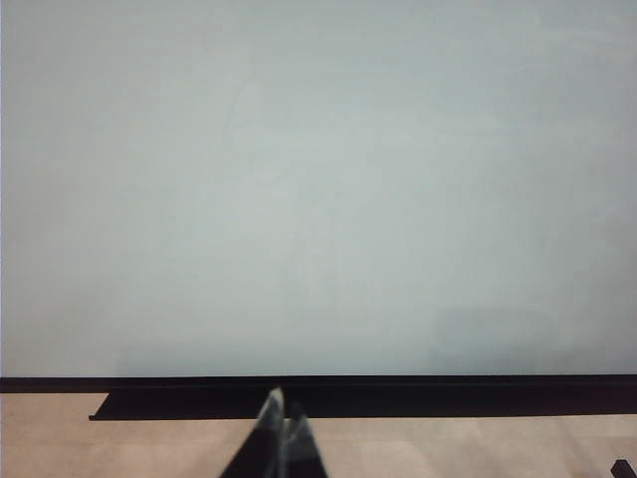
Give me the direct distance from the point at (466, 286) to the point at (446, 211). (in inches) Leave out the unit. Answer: 4.0
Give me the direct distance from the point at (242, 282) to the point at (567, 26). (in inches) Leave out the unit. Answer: 16.5
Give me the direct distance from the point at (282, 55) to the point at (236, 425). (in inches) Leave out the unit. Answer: 15.6
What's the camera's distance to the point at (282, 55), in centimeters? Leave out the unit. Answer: 42.4
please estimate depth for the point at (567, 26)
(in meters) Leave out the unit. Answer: 0.427
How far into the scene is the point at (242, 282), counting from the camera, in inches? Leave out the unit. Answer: 20.5
